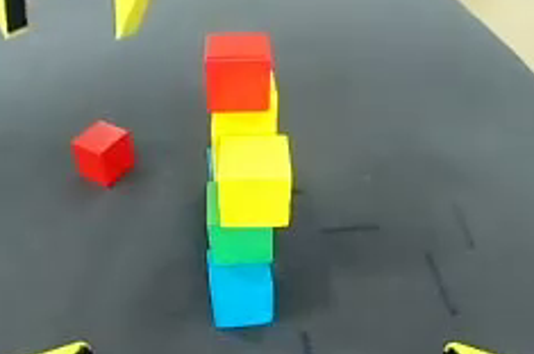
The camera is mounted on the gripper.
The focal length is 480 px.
direction to move the yellow cube at 253,164 to reach the red cube at 101,148, left or right: left
Pushing the red cube at 101,148 to the yellow cube at 253,164 moves it, in depth from the camera, closer
